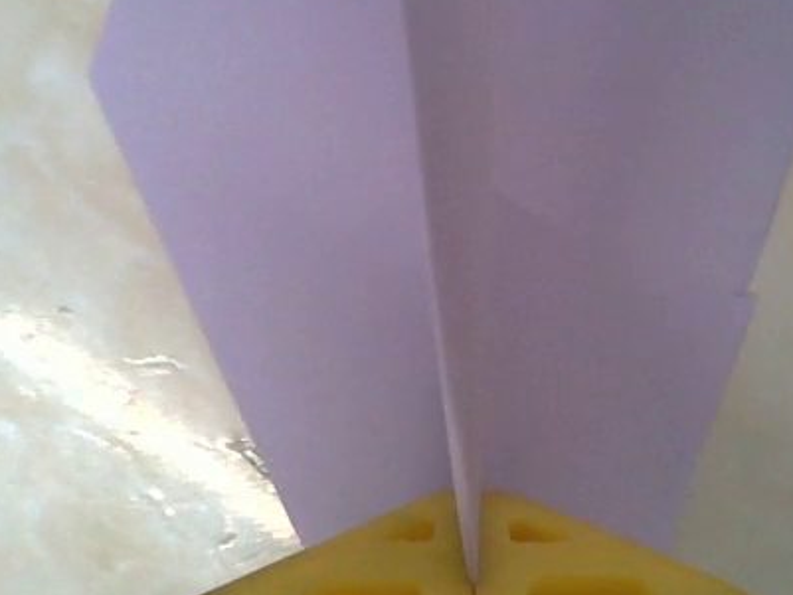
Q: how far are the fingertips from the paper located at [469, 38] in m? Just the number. 0.07
